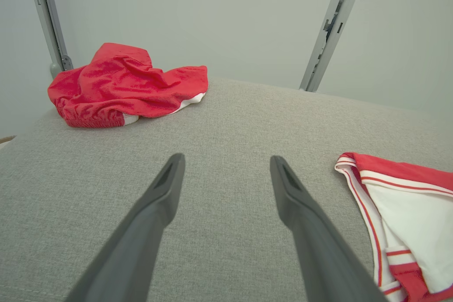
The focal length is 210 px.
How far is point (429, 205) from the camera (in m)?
0.239
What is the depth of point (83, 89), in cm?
29.7
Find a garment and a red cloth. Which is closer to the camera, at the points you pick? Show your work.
Garment: pixel (422, 210), depth ≈ 23.4 cm
Red cloth: pixel (124, 86), depth ≈ 34.1 cm
Compare the depths: 23.4 < 34.1
Closer to the camera: garment
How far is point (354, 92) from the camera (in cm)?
88.0
